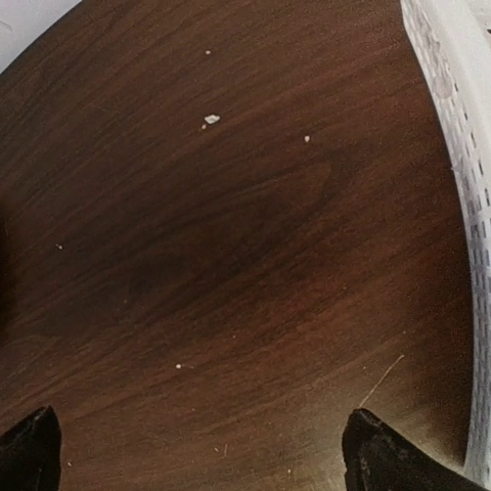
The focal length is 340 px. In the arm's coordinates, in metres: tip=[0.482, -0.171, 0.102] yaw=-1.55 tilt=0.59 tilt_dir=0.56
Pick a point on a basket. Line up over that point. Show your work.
Basket: pixel (462, 40)
Spot straight below the gripper: (254, 366)
Error right in the image ≈ 0.076 m
Error up in the image ≈ 0.103 m
Image right, in the arm's axes = (cos(yaw), sin(yaw)) = (cos(-1.55), sin(-1.55)) = (0.021, -1.000)
Image up, in the arm's axes = (-sin(yaw), cos(yaw)) = (1.000, 0.021)
Move = error right · image right + error up · image up = 0.076 · (0.021, -1.000) + 0.103 · (1.000, 0.021) = (0.105, -0.074) m
Target = tip + move = (0.482, -0.171) + (0.105, -0.074) = (0.587, -0.245) m
Distance to move = √(0.105² + (-0.074)²) = 0.128 m
Lined up before moving (within 0.02 m)? 0.128 ≥ 0.02, so no
